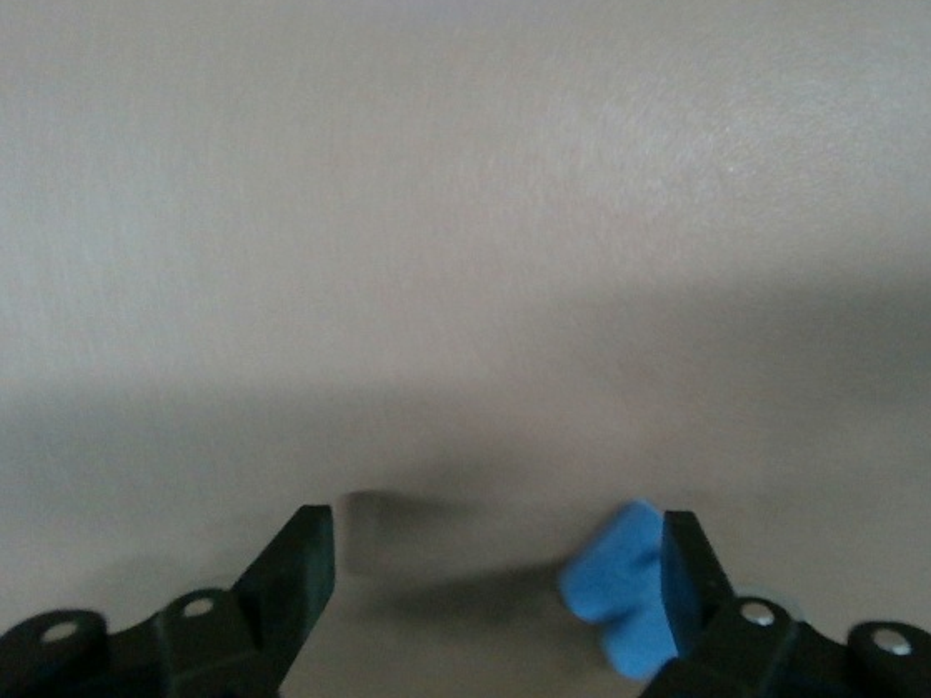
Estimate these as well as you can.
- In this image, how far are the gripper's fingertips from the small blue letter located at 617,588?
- 1.2 inches
